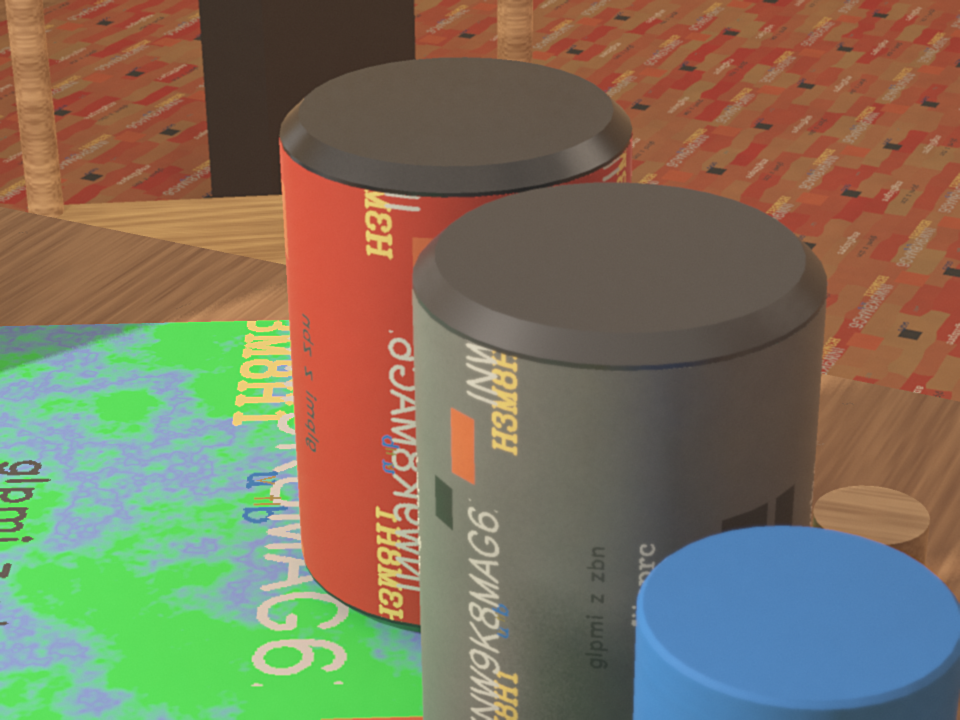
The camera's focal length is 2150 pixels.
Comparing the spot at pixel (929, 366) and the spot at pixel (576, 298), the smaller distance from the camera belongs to the spot at pixel (576, 298).
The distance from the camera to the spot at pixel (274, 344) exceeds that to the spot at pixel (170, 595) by 4.5 in.
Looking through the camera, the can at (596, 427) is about 14.1 in away.
